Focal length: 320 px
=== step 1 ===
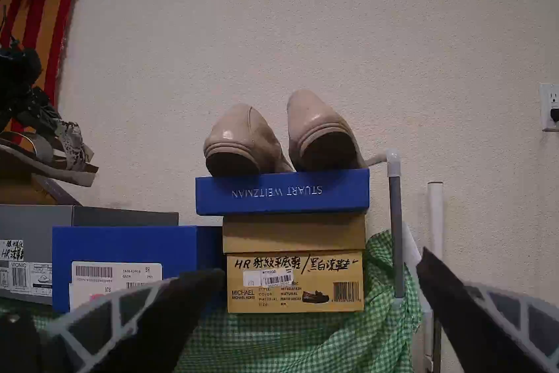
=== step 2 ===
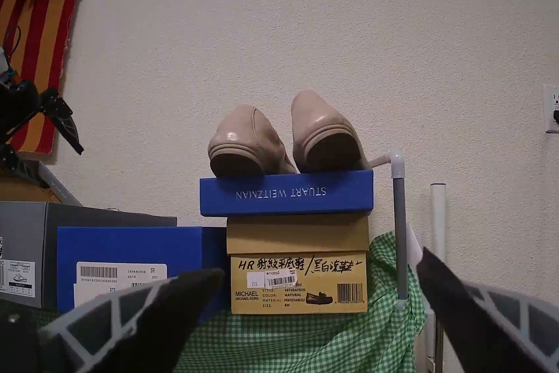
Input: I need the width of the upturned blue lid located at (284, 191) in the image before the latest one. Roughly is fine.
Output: About 37 millimeters.
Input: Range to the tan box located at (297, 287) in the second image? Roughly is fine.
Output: About 323 millimeters.
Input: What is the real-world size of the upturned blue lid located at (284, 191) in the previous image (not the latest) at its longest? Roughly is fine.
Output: About 167 millimeters.
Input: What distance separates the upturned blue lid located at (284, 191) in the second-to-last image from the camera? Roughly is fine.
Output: About 296 millimeters.
